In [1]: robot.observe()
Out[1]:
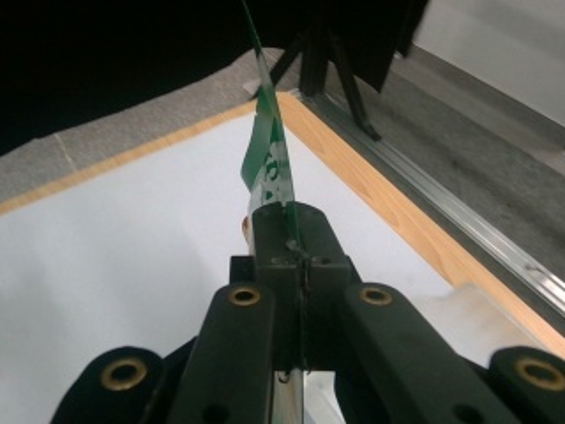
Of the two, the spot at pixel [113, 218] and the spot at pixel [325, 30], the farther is the spot at pixel [325, 30].
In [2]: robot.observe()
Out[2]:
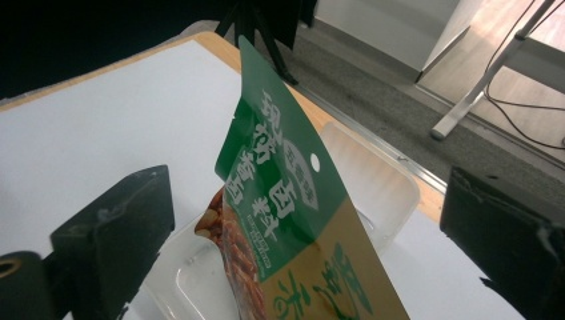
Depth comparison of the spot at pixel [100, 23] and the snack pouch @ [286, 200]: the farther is the spot at pixel [100, 23].
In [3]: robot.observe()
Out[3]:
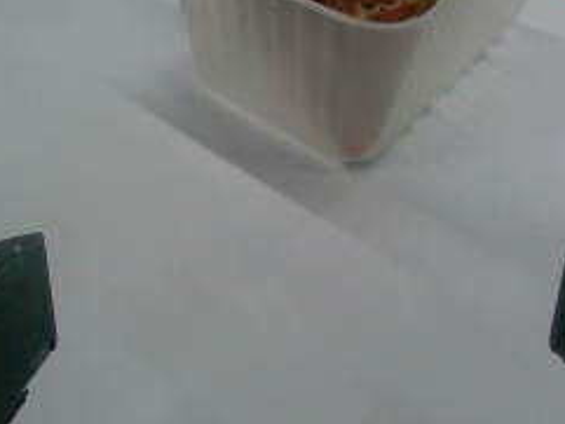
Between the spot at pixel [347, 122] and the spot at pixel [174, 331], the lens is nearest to the spot at pixel [174, 331].
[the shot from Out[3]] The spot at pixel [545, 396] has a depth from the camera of 20.7 centimeters.
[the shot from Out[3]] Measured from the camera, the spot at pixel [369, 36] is 20.4 centimeters away.
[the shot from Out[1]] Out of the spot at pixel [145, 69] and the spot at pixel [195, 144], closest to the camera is the spot at pixel [195, 144].
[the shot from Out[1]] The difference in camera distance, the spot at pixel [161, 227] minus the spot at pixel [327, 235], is 32.0 centimeters.
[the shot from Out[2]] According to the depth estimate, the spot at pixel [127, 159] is 36.8 centimeters from the camera.
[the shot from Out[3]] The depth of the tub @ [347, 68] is 22.2 centimeters.
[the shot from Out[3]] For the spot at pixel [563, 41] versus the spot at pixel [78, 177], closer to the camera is the spot at pixel [78, 177].
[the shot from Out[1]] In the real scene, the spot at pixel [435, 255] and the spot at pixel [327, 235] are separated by 38.1 centimeters, point to point.
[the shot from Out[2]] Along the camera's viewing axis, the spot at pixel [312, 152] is 12.4 centimeters out.
